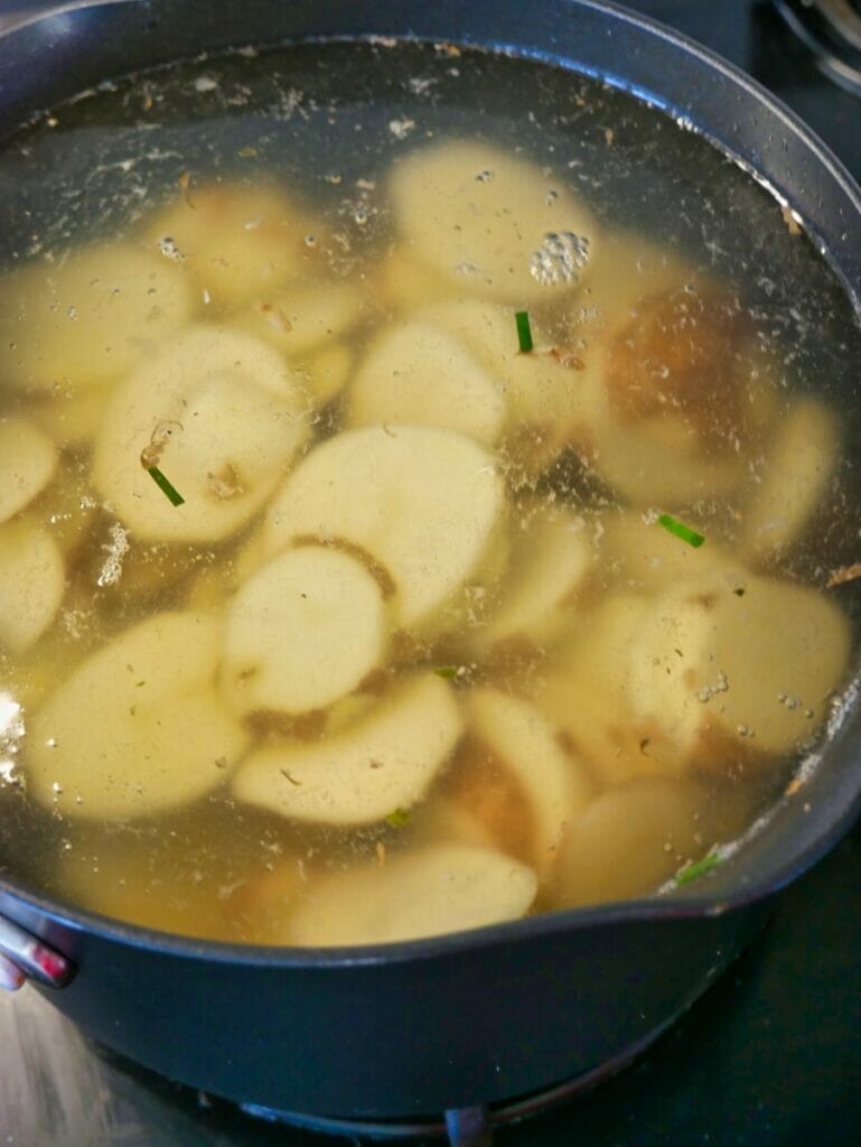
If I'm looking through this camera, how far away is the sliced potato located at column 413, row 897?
The sliced potato located at column 413, row 897 sits about 18 inches away.
